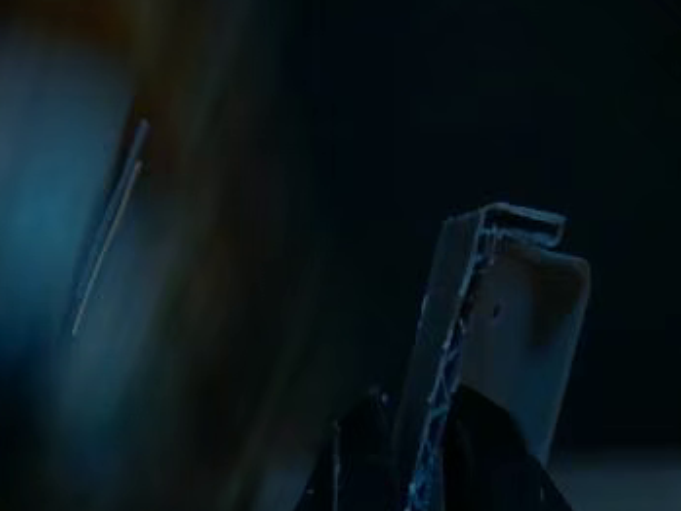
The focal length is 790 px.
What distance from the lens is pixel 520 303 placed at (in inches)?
4.28

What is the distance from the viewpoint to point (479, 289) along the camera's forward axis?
101mm

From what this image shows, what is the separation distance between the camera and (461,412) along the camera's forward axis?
0.090m

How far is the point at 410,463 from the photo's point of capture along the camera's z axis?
0.091 m

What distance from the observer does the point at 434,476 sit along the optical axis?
89mm
